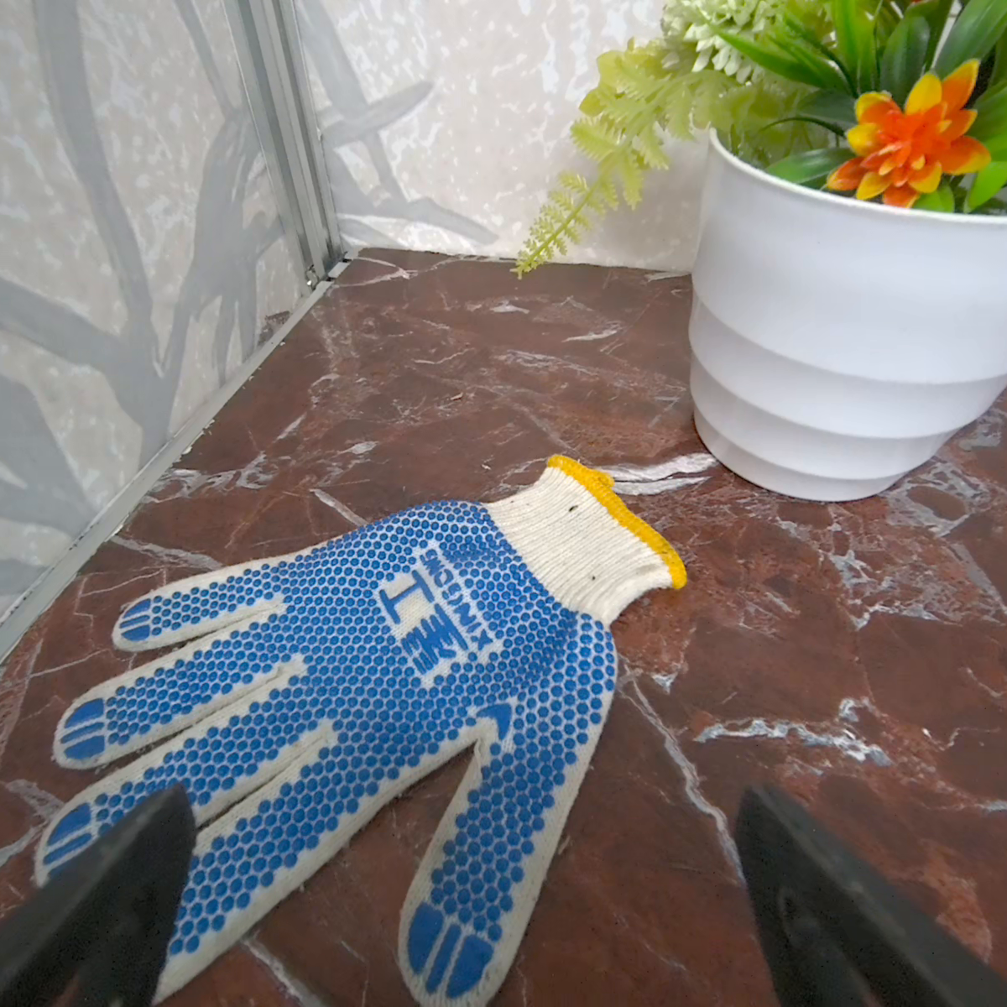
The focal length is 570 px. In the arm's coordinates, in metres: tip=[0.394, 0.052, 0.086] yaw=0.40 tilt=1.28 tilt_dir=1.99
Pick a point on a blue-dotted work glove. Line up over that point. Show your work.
Blue-dotted work glove: at (360, 665)
Spot straight below the gripper: (484, 926)
Error right in the image: about -0.040 m
Error up in the image: about 0.071 m
Image right, in the arm's axes = (cos(yaw), sin(yaw)) = (cos(0.40), sin(0.40)) = (0.921, 0.389)
Image up, in the arm's axes = (-sin(yaw), cos(yaw)) = (-0.389, 0.921)
Move = error right * image right + error up * image up = -0.040 * (0.921, 0.389) + 0.071 * (-0.389, 0.921) = (-0.064, 0.050) m
Target = tip + move = (0.394, 0.052) + (-0.064, 0.050) = (0.330, 0.102) m
Distance to move = sqrt((-0.064)^2 + 0.050^2) = 0.081 m
Lined up before the move (within 0.02 m)? 0.081 >= 0.02, so no
